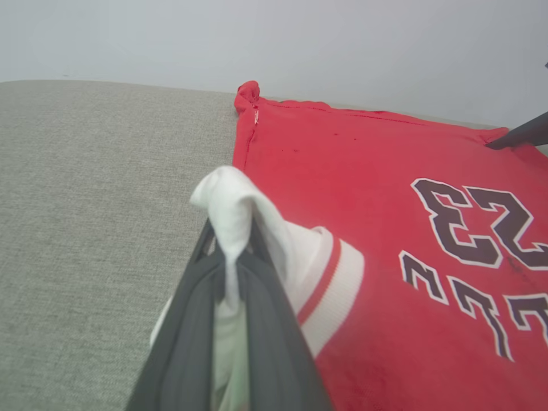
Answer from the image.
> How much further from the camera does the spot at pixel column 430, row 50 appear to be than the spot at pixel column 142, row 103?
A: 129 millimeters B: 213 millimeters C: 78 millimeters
B: 213 millimeters
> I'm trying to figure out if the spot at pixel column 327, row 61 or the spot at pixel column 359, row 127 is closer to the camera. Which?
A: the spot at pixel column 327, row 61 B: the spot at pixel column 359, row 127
B: the spot at pixel column 359, row 127
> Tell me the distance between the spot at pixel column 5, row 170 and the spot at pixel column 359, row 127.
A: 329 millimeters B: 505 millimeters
A: 329 millimeters
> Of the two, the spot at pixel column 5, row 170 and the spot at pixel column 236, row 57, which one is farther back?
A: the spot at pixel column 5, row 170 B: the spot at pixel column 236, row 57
B: the spot at pixel column 236, row 57
